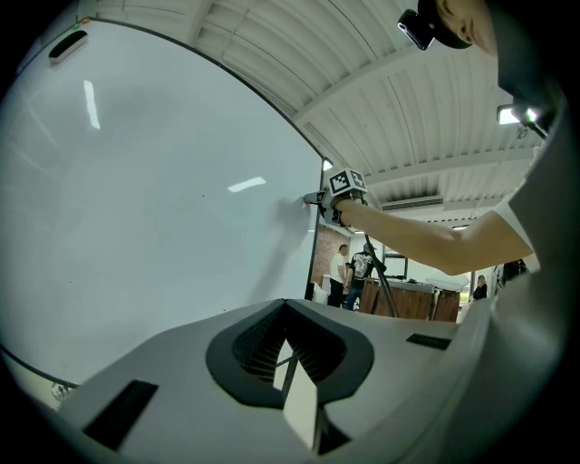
- Pick the farther one: the surface at <174, 169> or the surface at <256, 274>.
- the surface at <256, 274>
- Find the depth of the whiteboard at <163, 199>. (in centimetres) Roughly is fine.
- 20 cm
- What's the camera depth reading for the surface at <389, 149> (centimetres)? Roughly is fine.
- 163 cm
- Which is farther from the spot the photo was taken from, the surface at <331, 169> or the surface at <299, 283>?
- the surface at <331, 169>
- What is the Euclidean distance between the whiteboard at <163, 199> and the surface at <389, 149> (centimetres)? Roughly is fine.
- 254 cm
